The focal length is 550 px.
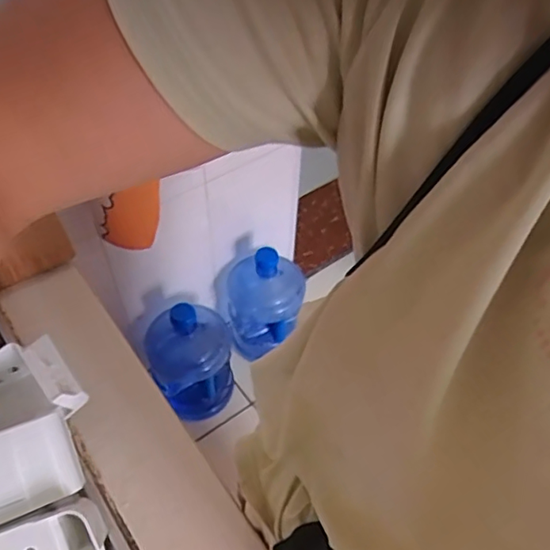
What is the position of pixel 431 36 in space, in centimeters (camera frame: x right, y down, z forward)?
(4.7, -7.2, 16.5)

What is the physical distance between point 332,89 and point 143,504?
0.516m

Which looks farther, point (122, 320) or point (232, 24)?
point (122, 320)

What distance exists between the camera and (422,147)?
0.184 metres

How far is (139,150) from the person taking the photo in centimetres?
20.7

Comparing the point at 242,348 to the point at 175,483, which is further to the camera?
the point at 242,348

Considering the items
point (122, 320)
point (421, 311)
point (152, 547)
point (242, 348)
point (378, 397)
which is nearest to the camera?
point (421, 311)

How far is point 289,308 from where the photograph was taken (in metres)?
1.297

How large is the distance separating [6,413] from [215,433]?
84.8cm

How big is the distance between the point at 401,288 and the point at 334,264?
150.1 cm

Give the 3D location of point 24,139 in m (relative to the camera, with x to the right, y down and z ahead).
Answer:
(-0.092, -0.049, 0.200)

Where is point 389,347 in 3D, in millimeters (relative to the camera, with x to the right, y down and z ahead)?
(47, 30, 226)

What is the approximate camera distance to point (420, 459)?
24.5cm

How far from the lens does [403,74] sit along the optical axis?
0.566 ft

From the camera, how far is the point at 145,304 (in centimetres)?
127.1

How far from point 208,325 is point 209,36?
3.646ft

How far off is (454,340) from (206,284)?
3.899ft

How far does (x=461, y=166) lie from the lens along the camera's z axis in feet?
0.572

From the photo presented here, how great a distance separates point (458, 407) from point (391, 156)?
0.327ft

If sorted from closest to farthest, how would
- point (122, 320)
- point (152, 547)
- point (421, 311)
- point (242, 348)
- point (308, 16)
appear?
point (308, 16) → point (421, 311) → point (152, 547) → point (122, 320) → point (242, 348)

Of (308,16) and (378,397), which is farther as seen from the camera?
(378,397)

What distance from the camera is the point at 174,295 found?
1311 millimetres

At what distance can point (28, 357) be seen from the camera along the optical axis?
21.82 inches
